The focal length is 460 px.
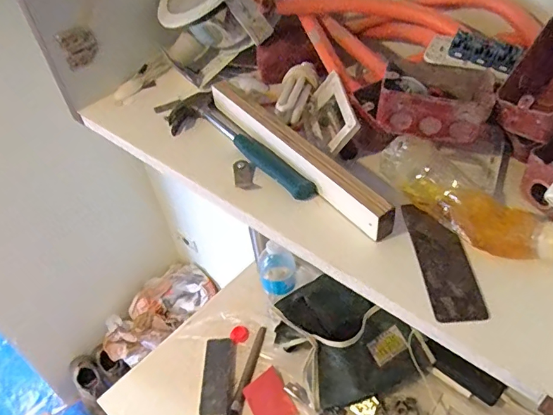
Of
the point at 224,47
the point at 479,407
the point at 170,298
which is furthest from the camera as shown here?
the point at 170,298

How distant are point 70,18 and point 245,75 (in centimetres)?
31.3

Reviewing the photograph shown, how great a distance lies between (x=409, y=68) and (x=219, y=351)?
0.780 metres

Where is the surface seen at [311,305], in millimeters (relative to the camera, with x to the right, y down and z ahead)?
(72, 199, 929)

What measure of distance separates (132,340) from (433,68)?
1.687m

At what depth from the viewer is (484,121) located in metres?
0.423

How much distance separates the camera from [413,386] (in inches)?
36.86

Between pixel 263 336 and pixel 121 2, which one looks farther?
pixel 263 336

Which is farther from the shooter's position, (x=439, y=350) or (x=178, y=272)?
(x=178, y=272)

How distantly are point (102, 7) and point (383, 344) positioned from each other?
2.615 feet

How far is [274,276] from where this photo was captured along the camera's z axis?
104.8 centimetres

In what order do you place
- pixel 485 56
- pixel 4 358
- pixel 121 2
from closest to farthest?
1. pixel 485 56
2. pixel 121 2
3. pixel 4 358

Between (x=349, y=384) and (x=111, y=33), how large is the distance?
0.797m

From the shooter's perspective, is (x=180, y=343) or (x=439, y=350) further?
(x=180, y=343)

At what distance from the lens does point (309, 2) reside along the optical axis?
59.6 cm

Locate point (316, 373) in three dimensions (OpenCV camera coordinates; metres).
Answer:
(0.078, 0.324, 0.891)

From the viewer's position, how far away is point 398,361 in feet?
2.990

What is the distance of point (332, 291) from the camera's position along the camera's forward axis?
0.923 m

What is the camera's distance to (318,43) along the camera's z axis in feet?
2.004

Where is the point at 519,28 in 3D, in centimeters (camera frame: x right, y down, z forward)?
(27.0, -19.8, 50.6)

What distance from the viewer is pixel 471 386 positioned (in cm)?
90.7

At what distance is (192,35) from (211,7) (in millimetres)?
84

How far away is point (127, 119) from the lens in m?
0.696
